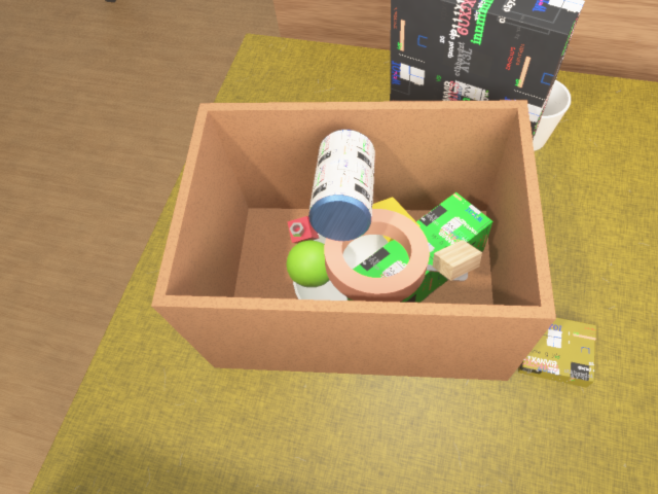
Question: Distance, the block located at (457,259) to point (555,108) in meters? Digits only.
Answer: 0.356

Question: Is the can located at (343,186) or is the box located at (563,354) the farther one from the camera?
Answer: box

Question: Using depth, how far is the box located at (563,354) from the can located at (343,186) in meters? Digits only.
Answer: 0.350

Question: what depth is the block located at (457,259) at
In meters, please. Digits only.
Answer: 0.606

